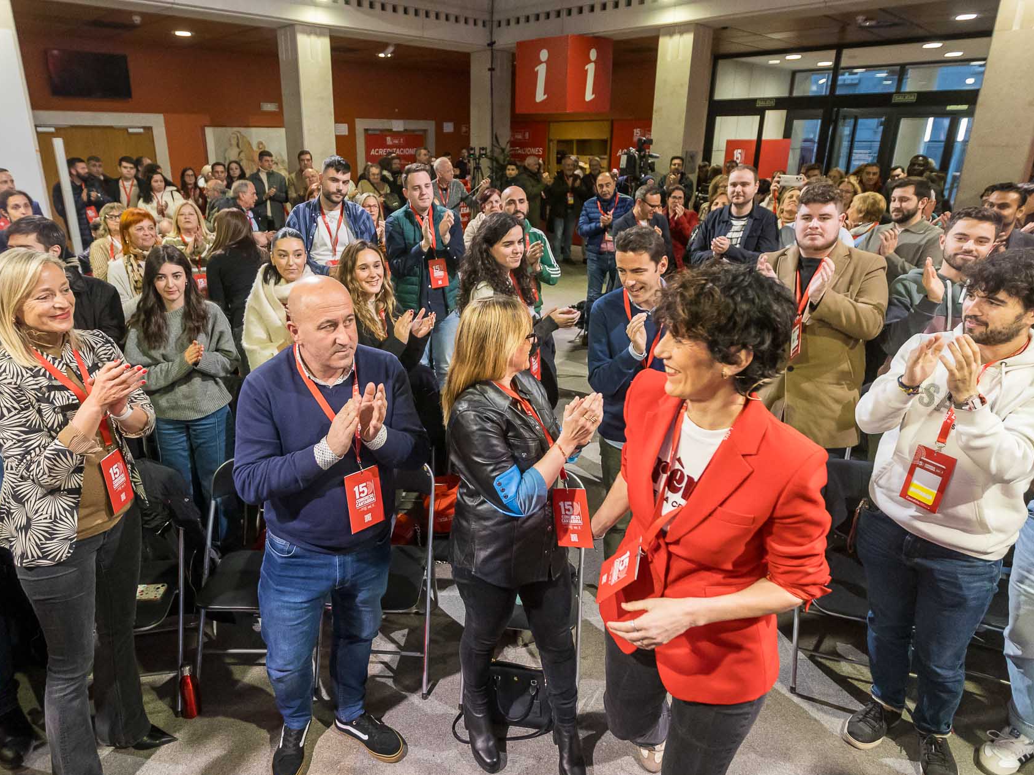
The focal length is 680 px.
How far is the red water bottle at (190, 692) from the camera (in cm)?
264.6
